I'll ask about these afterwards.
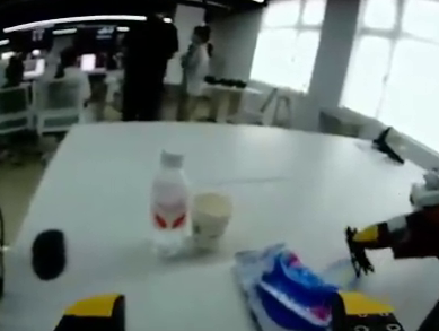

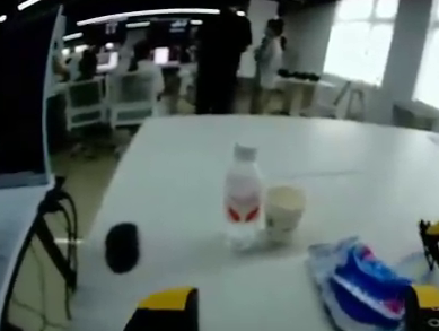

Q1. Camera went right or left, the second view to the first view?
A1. right

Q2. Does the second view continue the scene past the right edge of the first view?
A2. no

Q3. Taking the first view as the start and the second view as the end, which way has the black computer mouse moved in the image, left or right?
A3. right

